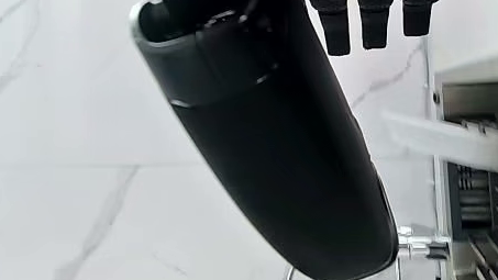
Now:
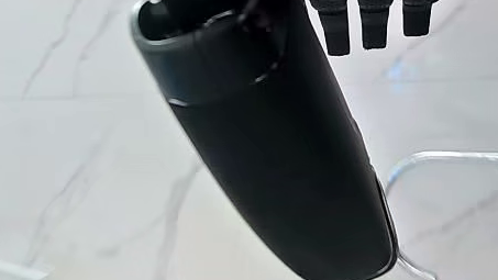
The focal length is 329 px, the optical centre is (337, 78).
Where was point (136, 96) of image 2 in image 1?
[30, 167]
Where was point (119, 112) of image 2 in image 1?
[6, 185]
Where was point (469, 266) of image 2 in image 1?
out of view
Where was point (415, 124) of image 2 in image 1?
hidden
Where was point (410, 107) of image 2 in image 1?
hidden
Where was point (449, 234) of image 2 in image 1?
out of view
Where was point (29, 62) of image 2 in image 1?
out of view
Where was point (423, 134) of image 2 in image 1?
hidden
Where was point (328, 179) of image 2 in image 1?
on the gripper
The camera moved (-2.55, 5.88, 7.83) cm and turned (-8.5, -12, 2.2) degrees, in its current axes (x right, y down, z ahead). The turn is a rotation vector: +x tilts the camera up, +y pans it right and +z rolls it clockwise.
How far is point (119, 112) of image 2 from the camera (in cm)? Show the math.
Match in image 1: (6, 185)
Lens distortion: too large to triangulate
Depth by eye ≈ 80.7 cm
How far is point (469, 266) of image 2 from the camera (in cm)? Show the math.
Match in image 1: out of view, so can't triangulate
Depth by eye ≈ 64.6 cm
